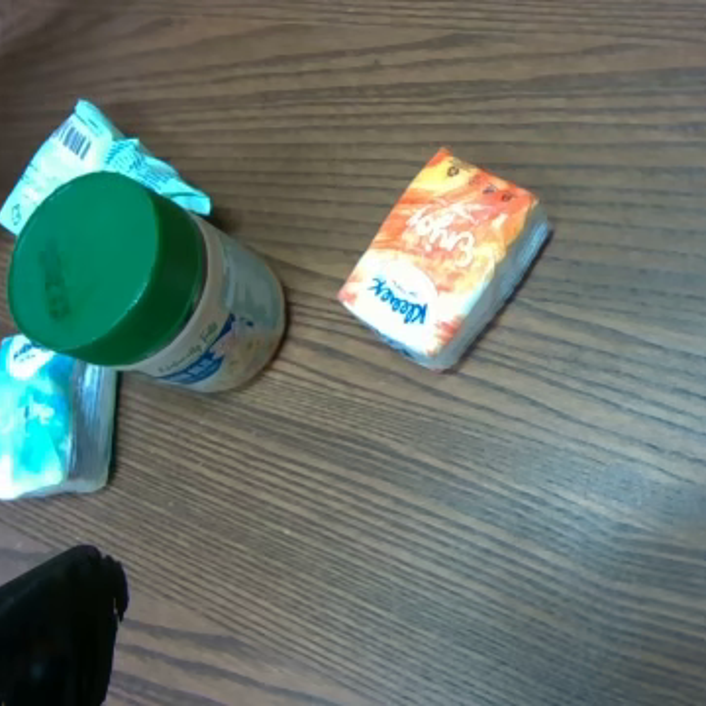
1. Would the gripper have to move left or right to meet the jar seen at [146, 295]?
left
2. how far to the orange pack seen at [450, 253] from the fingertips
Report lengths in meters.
0.160m
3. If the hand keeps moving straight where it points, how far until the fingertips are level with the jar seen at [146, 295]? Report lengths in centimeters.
12.4cm
